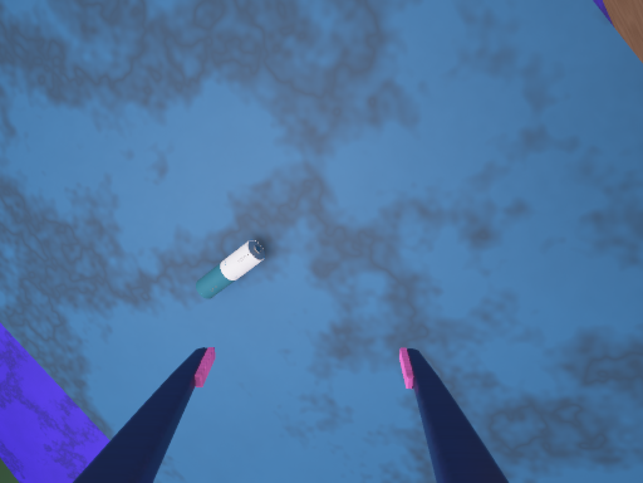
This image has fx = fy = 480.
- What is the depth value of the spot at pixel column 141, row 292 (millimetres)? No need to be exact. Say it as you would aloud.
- Three hundred thirty-eight millimetres.
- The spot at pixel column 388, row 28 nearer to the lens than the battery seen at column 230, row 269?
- Yes.
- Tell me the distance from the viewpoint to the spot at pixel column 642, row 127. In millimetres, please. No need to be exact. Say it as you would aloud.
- Two hundred nine millimetres.
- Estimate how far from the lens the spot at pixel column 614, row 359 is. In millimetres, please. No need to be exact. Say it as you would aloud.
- Two hundred forty-eight millimetres.
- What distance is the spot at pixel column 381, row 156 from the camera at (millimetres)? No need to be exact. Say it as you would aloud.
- Two hundred fifty millimetres.
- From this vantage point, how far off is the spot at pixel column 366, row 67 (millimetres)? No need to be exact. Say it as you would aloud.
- Two hundred thirty-eight millimetres.
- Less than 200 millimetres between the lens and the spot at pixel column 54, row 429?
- No.
